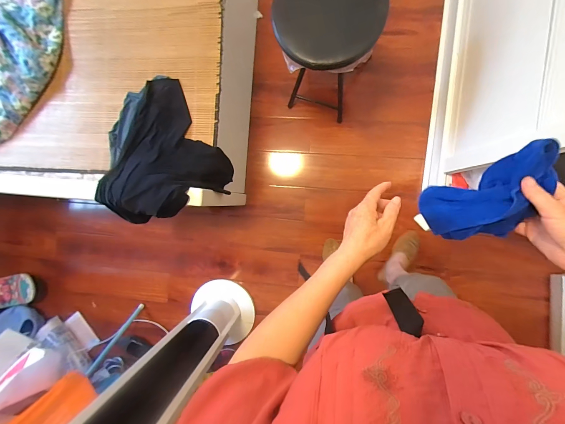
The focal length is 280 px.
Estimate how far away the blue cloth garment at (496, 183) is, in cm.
41.9
